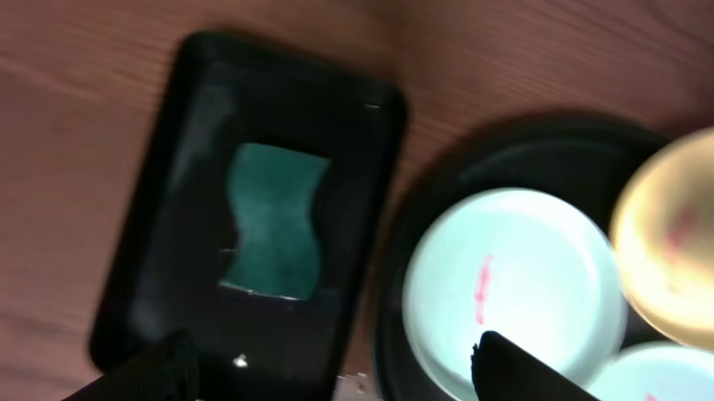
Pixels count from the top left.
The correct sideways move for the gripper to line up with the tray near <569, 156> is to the right.
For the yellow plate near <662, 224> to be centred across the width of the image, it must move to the left.
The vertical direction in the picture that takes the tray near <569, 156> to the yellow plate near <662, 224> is down.
